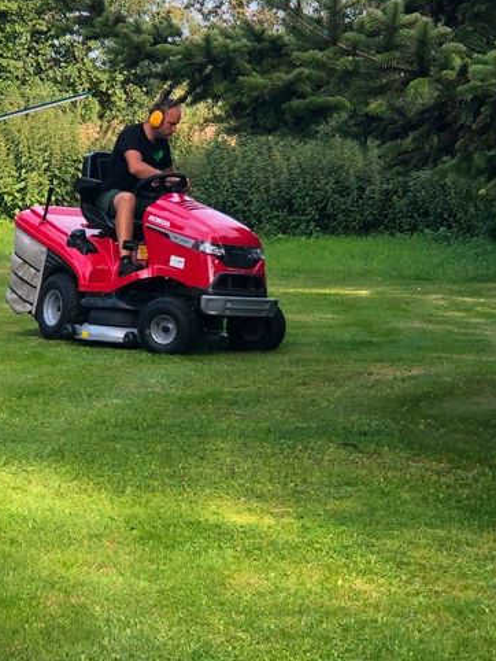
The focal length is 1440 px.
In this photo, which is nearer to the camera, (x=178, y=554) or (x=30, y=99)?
(x=178, y=554)

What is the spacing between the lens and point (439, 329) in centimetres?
1300

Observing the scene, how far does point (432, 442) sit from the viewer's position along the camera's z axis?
776 centimetres

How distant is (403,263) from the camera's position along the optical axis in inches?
828

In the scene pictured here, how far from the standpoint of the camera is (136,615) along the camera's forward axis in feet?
15.4

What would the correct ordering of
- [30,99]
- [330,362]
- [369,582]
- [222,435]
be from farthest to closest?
1. [30,99]
2. [330,362]
3. [222,435]
4. [369,582]

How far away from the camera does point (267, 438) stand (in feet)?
25.5

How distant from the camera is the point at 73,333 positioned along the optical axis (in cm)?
1167

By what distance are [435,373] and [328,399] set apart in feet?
4.56

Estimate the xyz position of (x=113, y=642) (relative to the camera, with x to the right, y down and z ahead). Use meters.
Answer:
(-0.41, 0.94, 4.41)

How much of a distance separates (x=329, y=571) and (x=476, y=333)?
7745 mm

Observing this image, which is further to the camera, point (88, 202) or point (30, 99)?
point (30, 99)

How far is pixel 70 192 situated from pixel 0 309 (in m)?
13.7

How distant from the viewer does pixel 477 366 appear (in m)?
10.6

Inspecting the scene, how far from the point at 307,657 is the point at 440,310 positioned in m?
10.6

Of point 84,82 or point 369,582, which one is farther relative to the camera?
point 84,82

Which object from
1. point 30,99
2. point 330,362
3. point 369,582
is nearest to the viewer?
point 369,582

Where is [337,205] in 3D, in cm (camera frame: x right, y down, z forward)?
(161, -225, 2587)

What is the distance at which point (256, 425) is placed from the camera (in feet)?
26.6

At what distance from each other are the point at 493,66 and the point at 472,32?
85 centimetres

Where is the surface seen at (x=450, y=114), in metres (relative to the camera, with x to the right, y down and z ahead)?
(0.89, -0.96, 6.40)

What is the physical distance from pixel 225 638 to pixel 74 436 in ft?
10.6

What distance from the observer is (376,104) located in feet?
18.8
